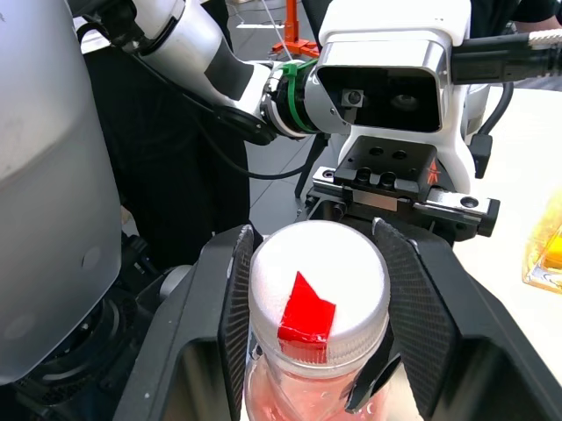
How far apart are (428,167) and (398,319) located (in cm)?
7.6

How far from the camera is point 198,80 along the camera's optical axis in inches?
11.53

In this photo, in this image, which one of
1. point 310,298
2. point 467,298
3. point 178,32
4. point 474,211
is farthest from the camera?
point 178,32

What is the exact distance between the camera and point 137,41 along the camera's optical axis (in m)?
0.248

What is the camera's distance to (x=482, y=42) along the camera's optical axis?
0.111m

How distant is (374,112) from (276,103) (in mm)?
177

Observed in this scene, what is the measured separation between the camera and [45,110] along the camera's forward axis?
21.7 cm

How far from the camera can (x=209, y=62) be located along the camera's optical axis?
28.7 cm

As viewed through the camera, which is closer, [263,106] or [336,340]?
[336,340]

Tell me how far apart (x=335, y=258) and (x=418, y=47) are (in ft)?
0.223

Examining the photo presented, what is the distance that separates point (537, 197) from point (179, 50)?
0.389m

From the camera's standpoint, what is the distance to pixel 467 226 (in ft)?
0.419

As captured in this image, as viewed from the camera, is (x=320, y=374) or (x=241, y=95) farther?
(x=241, y=95)

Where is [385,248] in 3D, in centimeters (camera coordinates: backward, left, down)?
(-9.6, -2.9, 1.1)

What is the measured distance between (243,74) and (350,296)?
0.278 metres

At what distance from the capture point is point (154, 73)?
0.292 metres

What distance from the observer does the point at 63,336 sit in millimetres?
330

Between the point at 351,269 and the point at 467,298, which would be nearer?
the point at 467,298

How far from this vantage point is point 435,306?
0.064m

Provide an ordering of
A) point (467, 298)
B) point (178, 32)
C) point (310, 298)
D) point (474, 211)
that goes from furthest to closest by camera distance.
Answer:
point (178, 32)
point (474, 211)
point (310, 298)
point (467, 298)

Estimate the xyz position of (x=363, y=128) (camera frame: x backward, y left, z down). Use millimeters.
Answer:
(-159, -37, -37)

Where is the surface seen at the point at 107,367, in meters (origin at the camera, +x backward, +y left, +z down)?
(-0.363, 0.187, 0.171)

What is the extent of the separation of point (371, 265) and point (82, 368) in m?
0.380
